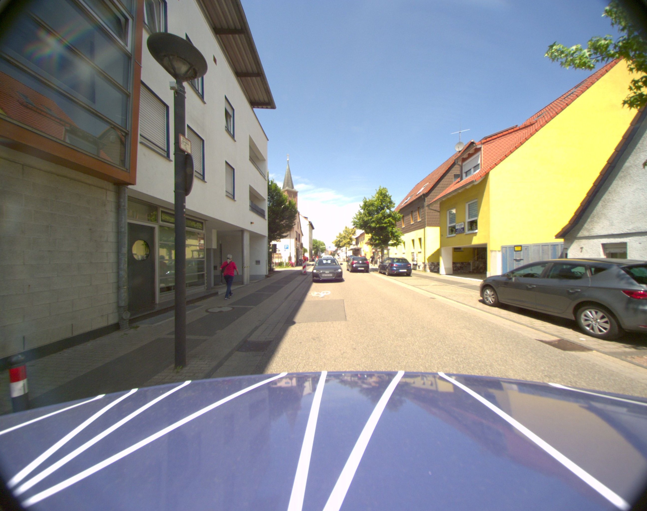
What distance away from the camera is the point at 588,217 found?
25.8ft

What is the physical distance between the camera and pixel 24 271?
10.6 ft

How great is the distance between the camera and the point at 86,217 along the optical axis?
13.3ft

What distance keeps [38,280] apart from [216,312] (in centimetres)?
385

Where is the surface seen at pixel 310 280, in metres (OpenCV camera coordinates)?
(-1.01, 1.56, 15.71)

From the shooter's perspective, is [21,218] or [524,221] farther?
[524,221]

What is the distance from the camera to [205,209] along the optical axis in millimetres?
7988

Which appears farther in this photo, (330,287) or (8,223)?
(330,287)

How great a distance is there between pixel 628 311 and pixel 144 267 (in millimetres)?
10110

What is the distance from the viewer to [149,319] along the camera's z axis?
5.58 meters

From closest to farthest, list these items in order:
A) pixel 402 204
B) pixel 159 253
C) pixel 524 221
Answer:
1. pixel 159 253
2. pixel 524 221
3. pixel 402 204

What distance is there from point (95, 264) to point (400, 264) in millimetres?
15648

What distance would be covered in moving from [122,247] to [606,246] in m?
13.6

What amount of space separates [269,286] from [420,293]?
7637 millimetres

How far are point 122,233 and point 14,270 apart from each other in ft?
5.47

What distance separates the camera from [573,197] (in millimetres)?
12039

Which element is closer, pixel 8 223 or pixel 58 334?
pixel 8 223

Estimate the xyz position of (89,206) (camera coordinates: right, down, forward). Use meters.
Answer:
(-4.25, -0.92, 4.10)

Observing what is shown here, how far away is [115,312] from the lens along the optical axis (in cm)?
448

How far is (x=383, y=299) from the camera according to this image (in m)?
8.43

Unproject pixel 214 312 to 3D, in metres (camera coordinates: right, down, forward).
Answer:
(-3.31, 1.63, 6.83)

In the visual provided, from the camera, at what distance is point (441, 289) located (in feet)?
35.3

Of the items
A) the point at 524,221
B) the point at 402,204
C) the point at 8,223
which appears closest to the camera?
the point at 8,223
